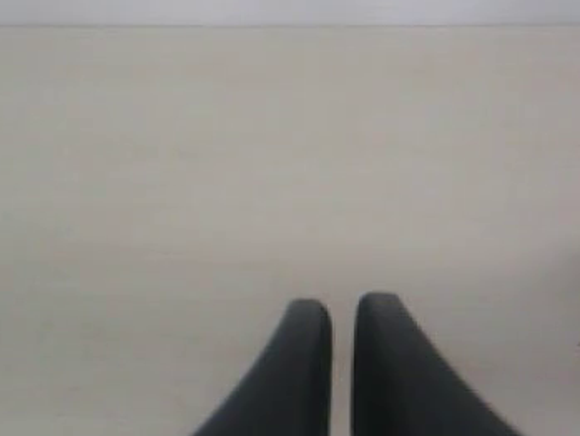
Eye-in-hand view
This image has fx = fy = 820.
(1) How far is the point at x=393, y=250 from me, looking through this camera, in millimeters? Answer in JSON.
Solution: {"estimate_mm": 424}
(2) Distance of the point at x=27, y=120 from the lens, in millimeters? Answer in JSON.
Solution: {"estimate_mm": 547}
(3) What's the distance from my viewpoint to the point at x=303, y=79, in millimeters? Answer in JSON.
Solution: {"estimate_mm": 590}
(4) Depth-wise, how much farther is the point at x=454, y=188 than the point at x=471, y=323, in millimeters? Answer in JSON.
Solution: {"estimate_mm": 91}
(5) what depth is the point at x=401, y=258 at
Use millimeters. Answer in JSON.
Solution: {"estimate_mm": 419}
